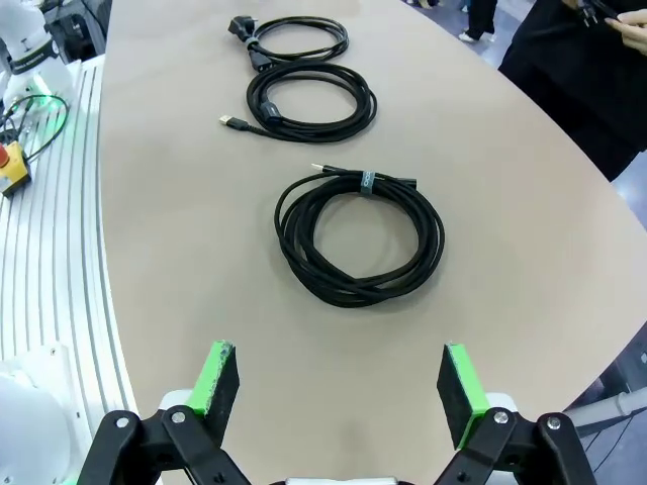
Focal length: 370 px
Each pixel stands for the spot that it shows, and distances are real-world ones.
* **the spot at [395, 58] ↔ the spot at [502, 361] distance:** 0.445 m
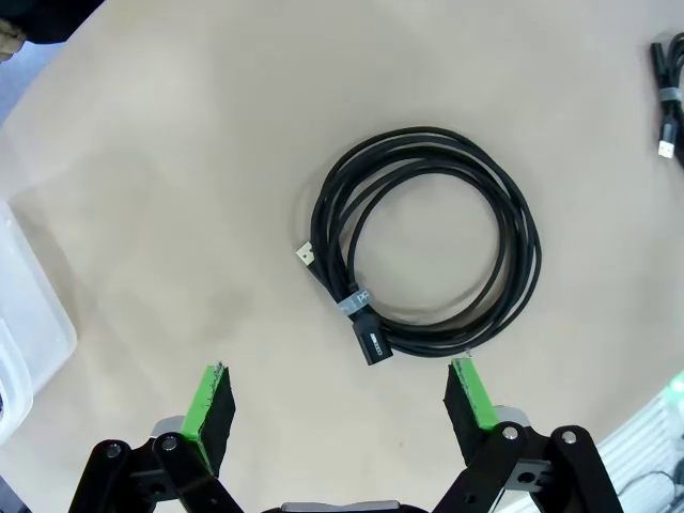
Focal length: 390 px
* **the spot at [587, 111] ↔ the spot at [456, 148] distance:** 0.117 m
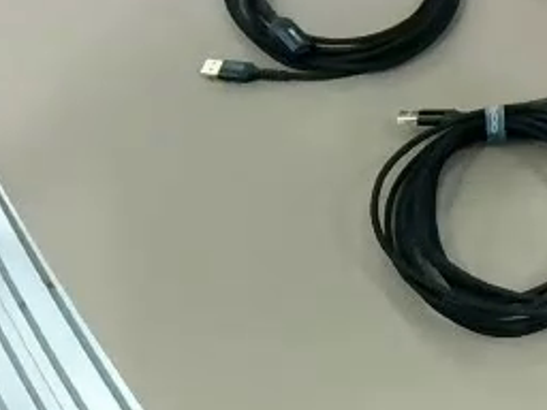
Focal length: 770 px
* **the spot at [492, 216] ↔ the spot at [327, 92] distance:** 0.131 m
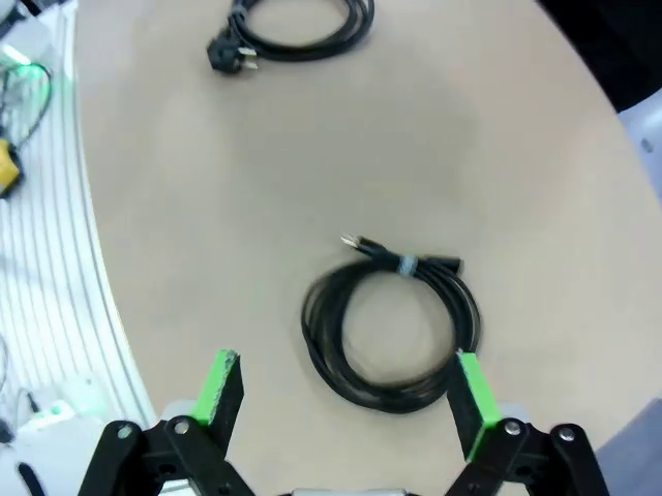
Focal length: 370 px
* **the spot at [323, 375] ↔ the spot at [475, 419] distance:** 0.198 m
